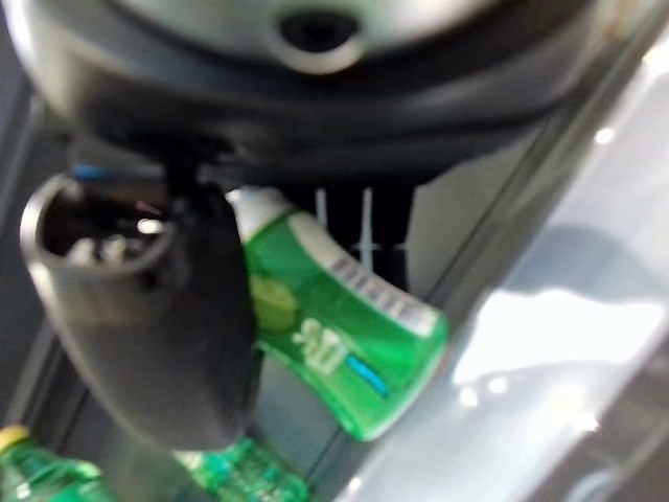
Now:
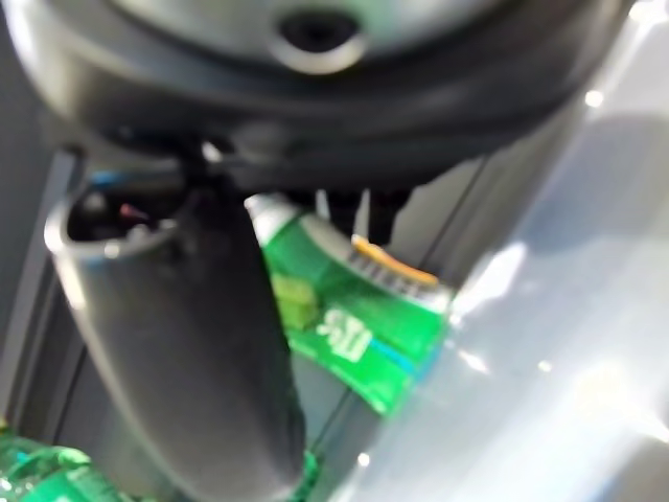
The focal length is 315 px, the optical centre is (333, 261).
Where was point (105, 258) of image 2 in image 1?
moved
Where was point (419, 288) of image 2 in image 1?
moved
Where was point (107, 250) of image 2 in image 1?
moved
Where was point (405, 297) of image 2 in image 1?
moved
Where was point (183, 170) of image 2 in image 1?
on the gripper
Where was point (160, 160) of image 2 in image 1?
on the gripper
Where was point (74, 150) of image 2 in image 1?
on the gripper
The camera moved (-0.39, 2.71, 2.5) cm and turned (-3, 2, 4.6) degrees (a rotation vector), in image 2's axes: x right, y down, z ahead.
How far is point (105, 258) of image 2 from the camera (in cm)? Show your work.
In image 1: it moved, so can't triangulate
Depth by eye ≈ 5.2 cm
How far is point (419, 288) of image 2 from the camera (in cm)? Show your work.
In image 1: it moved, so can't triangulate
Depth by eye ≈ 9.4 cm
